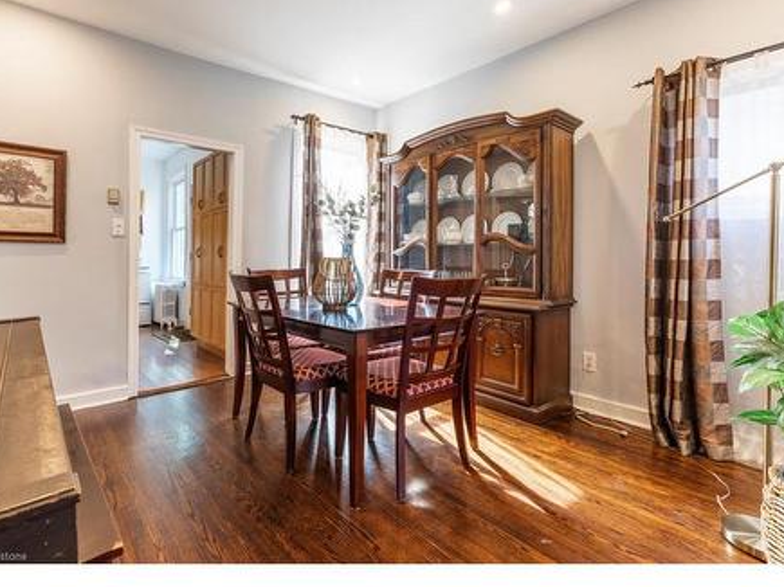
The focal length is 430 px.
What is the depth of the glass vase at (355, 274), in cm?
239.6
